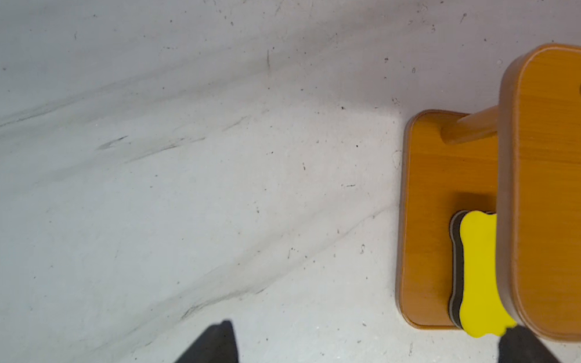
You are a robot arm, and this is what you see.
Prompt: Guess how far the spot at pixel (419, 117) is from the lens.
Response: 0.257m

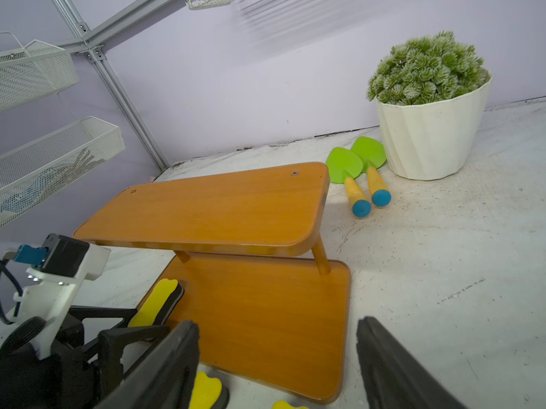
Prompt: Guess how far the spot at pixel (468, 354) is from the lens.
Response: 0.192m

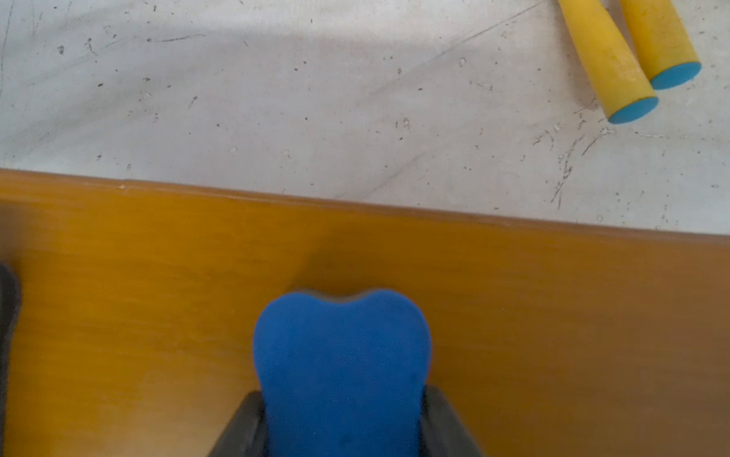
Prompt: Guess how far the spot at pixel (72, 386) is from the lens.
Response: 0.106m

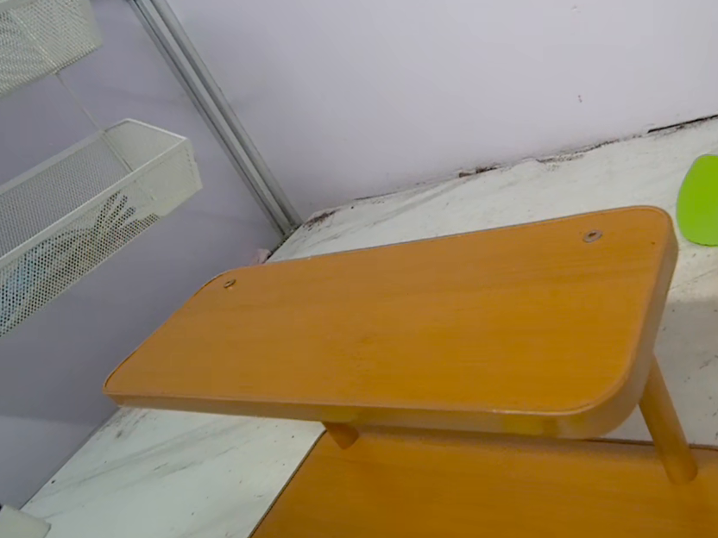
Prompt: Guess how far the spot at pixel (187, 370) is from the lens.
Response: 0.310m

